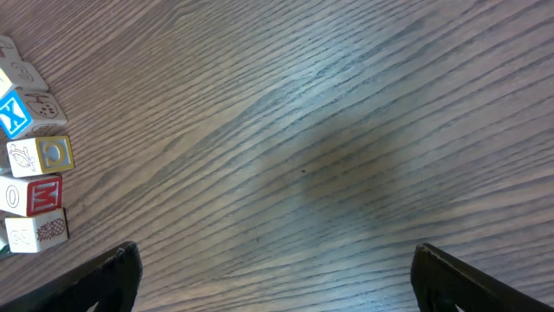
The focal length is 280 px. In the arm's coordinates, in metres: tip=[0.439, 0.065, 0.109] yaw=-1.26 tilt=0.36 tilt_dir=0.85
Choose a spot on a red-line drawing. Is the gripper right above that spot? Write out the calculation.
Red-line drawing: pixel (53, 229)
Spot straight below the gripper: (305, 184)
Gap right in the picture ≈ -0.221 m
Gap up in the picture ≈ -0.051 m
Picture right, in the arm's axes = (cos(yaw), sin(yaw)) = (cos(-1.26), sin(-1.26)) = (0.306, -0.952)
Picture up, in the arm's axes = (-sin(yaw), cos(yaw)) = (0.952, 0.306)
Move = gap right × picture right + gap up × picture up = -0.221 × (0.306, -0.952) + (-0.051) × (0.952, 0.306) = (-0.116, 0.195) m
New position = tip + move = (0.439, 0.065) + (-0.116, 0.195) = (0.323, 0.260) m
Length of the move = √((-0.116)² + 0.195²) = 0.227 m
Lined up (within 0.02 m)? 0.227 ≥ 0.02, so no
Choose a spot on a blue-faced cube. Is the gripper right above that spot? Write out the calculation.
Blue-faced cube: pixel (31, 113)
Spot straight below the gripper: (305, 184)
Gap right in the picture ≈ -0.215 m
Gap up in the picture ≈ 0.050 m
Picture right, in the arm's axes = (cos(yaw), sin(yaw)) = (cos(-1.26), sin(-1.26)) = (0.306, -0.952)
Picture up, in the arm's axes = (-sin(yaw), cos(yaw)) = (0.952, 0.306)
Move = gap right × picture right + gap up × picture up = -0.215 × (0.306, -0.952) + 0.050 × (0.952, 0.306) = (-0.018, 0.220) m
New position = tip + move = (0.439, 0.065) + (-0.018, 0.220) = (0.421, 0.285) m
Length of the move = √((-0.018)² + 0.220²) = 0.221 m
Lined up (within 0.02 m)? 0.221 ≥ 0.02, so no
